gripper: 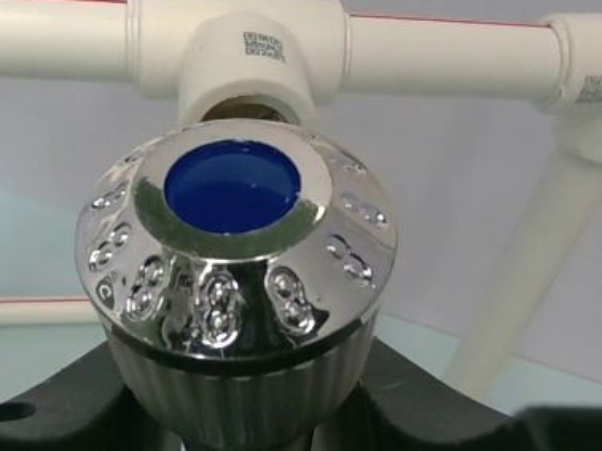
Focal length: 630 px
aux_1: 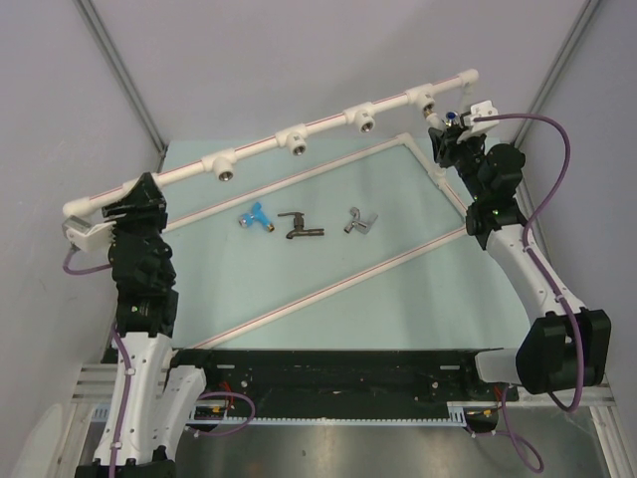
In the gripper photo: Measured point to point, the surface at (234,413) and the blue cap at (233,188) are 3cm apart.
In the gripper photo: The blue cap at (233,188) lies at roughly 8cm from the camera.
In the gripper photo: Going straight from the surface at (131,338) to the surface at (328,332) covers 2cm.
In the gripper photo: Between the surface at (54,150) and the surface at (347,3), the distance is 33cm.
